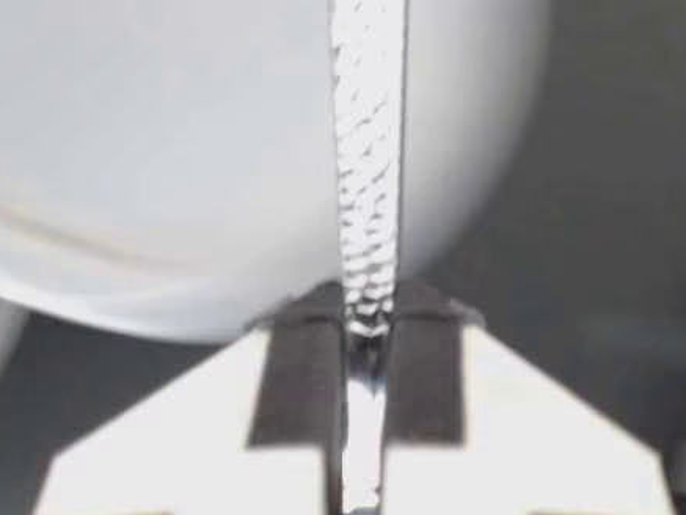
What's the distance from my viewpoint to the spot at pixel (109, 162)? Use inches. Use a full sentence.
The spot at pixel (109, 162) has a depth from the camera of 13 in.
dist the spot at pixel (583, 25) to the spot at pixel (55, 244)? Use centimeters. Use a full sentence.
The straight-line distance between the spot at pixel (583, 25) and the spot at pixel (55, 244) is 28 cm.
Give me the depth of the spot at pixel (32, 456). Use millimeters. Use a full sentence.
Seen from the camera, the spot at pixel (32, 456) lies at a depth of 305 mm.
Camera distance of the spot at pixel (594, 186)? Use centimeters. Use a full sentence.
From where the picture was taken, the spot at pixel (594, 186) is about 48 cm away.
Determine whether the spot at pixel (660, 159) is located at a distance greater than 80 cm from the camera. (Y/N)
N
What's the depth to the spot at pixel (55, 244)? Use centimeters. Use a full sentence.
The camera is separated from the spot at pixel (55, 244) by 32 cm.
